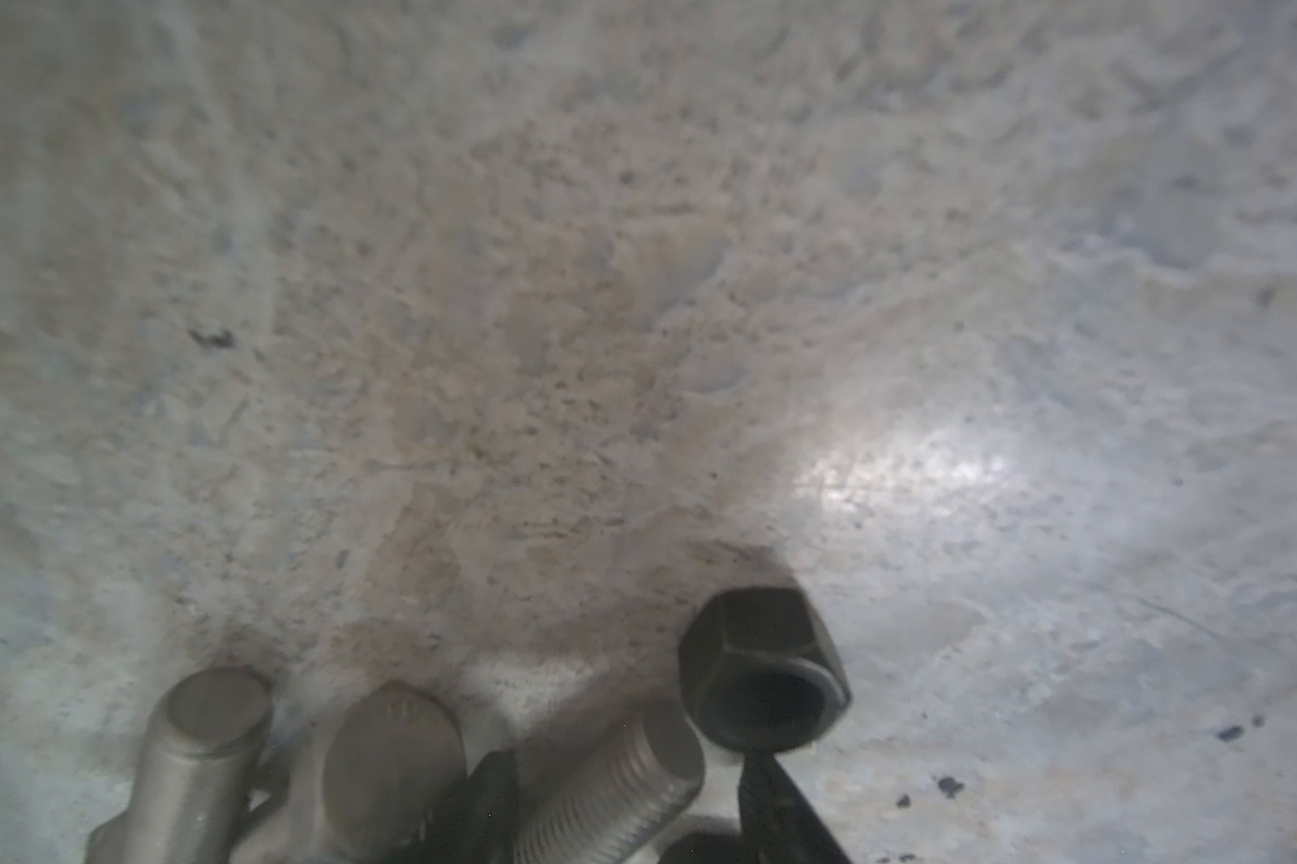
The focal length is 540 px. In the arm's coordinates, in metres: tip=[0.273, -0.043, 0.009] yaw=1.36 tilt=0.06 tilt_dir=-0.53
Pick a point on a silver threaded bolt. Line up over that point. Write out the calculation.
Silver threaded bolt: at (601, 818)
Where the gripper would land: (624, 782)
Error right in the picture ~ -0.003 m
Error up in the picture ~ 0.008 m (measured in the arm's xy plane; from this camera angle, the point appears below the landing spot)
Picture right, in the arm's axes = (cos(yaw), sin(yaw)) = (cos(1.36), sin(1.36)) = (0.209, 0.978)
Picture up, in the arm's axes = (-sin(yaw), cos(yaw)) = (-0.978, 0.209)
Move = error right * picture right + error up * picture up = -0.003 * (0.209, 0.978) + 0.008 * (-0.978, 0.209) = (-0.008, -0.001) m
New position = tip + move = (0.273, -0.043) + (-0.008, -0.001) = (0.265, -0.044) m
Length of the move = sqrt((-0.008)**2 + (-0.001)**2) = 0.008 m
Lined up before moving (within 0.02 m)? 0.008 < 0.02, so yes
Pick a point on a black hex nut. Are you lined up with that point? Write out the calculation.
Black hex nut: at (763, 680)
Where the gripper would land: (624, 782)
Error right in the picture ~ 0.019 m
Error up in the picture ~ 0.033 m
Picture right, in the arm's axes = (cos(yaw), sin(yaw)) = (cos(1.36), sin(1.36)) = (0.209, 0.978)
Picture up, in the arm's axes = (-sin(yaw), cos(yaw)) = (-0.978, 0.209)
Move = error right * picture right + error up * picture up = 0.019 * (0.209, 0.978) + 0.033 * (-0.978, 0.209) = (-0.028, 0.025) m
New position = tip + move = (0.273, -0.043) + (-0.028, 0.025) = (0.245, -0.018) m
Length of the move = sqrt((-0.028)**2 + 0.025**2) = 0.038 m
Lined up (within 0.02 m)? 0.038 >= 0.02, so no
